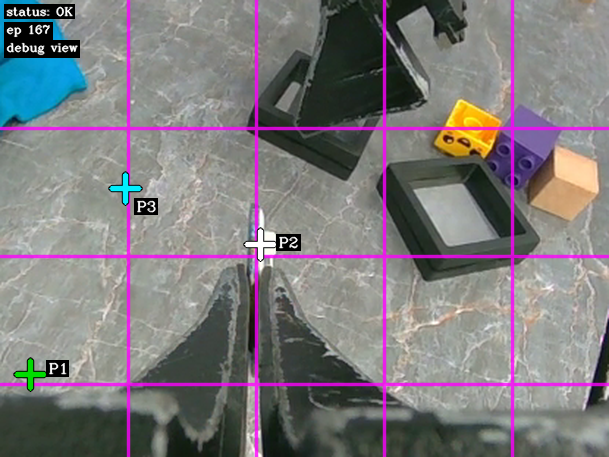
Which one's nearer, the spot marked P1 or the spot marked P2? spot marked P2
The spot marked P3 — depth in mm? 330
